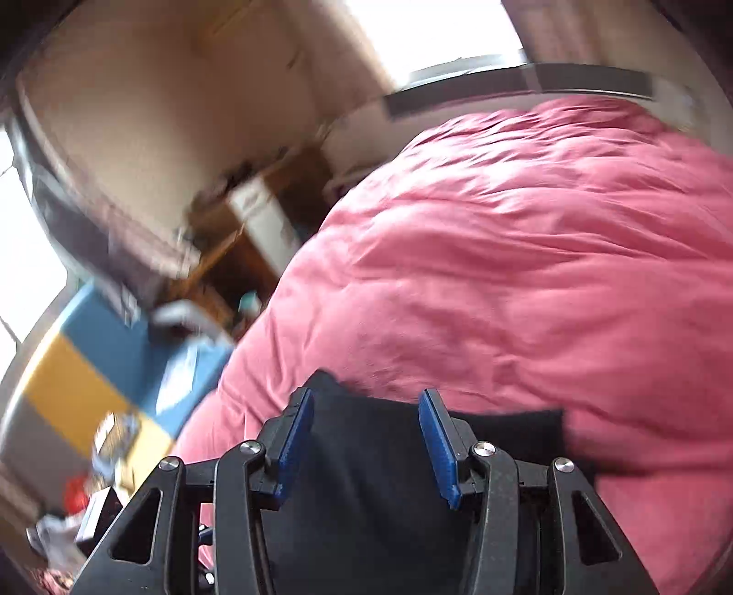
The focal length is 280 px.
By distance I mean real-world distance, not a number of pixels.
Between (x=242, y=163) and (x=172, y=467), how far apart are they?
2.418m

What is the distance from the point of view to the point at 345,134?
1686mm

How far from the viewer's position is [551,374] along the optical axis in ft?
0.795

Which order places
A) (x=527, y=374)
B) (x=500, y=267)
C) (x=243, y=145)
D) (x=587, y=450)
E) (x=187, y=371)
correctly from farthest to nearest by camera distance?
(x=243, y=145)
(x=187, y=371)
(x=500, y=267)
(x=527, y=374)
(x=587, y=450)

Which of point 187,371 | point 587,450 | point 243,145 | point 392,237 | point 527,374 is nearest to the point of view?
point 587,450

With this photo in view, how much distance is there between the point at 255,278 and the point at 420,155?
1.114 m

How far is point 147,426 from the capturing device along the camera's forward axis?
769 mm

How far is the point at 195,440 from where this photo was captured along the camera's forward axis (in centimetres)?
36.9

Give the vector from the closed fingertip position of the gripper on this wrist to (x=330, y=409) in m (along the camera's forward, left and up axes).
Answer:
(0.173, 0.037, -0.065)

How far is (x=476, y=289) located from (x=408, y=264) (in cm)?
12.1

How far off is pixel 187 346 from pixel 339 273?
38.23 inches

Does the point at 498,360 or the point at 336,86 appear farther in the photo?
the point at 336,86

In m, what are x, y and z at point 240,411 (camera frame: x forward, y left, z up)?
(0.403, 0.194, -0.149)

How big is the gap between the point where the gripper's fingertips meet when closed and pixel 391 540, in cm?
17.4

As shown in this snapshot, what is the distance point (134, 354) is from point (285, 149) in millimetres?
1933

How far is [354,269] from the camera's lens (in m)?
0.500

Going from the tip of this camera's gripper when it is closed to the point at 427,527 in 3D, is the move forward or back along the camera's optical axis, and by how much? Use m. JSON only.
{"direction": "forward", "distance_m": 0.060}

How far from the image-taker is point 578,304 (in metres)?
0.250

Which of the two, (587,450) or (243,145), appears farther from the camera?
(243,145)

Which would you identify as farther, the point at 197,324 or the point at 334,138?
the point at 334,138

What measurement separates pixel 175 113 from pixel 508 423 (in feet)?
8.170

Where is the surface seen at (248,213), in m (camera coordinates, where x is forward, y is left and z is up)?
(1.466, 0.666, 0.611)

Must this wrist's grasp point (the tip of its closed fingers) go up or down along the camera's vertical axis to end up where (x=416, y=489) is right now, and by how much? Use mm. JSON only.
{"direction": "down", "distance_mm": 118}

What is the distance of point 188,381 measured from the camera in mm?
864

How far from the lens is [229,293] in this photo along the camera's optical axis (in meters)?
1.636

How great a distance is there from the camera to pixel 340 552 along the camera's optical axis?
19.3cm

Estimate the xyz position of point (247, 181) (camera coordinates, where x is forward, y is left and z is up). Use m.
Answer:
(1.453, 0.695, 0.822)
